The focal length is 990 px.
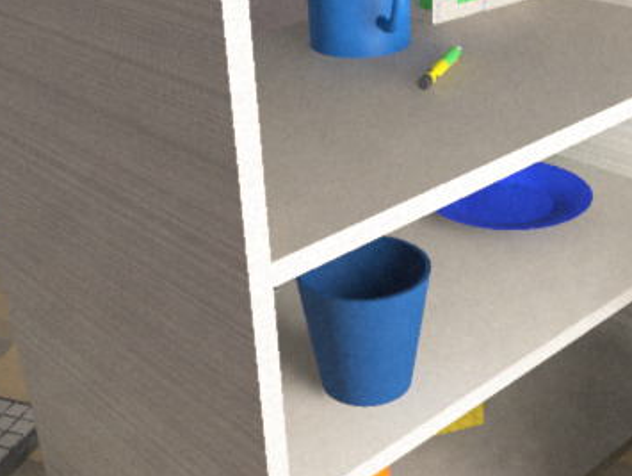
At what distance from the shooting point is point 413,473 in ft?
2.650

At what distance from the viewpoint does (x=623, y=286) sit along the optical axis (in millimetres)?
746

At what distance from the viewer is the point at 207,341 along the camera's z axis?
0.531m

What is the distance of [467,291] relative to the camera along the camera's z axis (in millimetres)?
752

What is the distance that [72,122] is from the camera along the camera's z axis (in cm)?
56.4

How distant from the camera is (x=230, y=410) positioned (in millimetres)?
539
